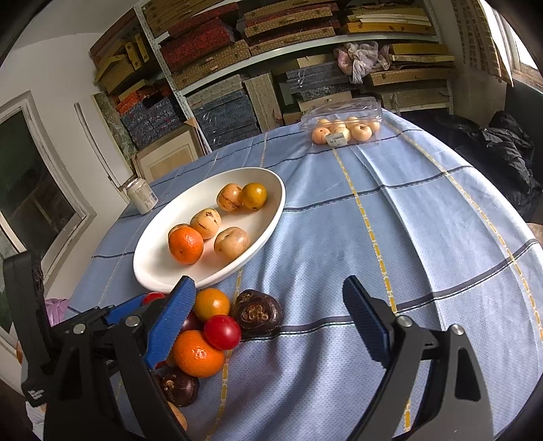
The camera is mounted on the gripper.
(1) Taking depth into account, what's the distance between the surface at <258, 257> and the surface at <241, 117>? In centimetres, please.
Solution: It's about 126.0 centimeters.
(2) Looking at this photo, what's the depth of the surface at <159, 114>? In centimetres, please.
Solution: 126.6 centimeters or so.
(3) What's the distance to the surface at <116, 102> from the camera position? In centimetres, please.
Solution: 117.6 centimeters from the camera.
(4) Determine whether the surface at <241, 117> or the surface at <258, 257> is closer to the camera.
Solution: The surface at <258, 257> is in front.
